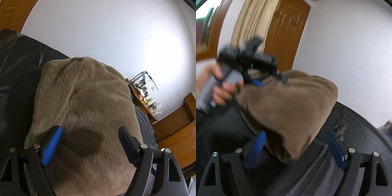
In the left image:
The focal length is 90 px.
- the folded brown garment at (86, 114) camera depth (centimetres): 12.9
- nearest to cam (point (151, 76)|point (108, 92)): point (108, 92)
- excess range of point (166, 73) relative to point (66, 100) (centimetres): 168.7
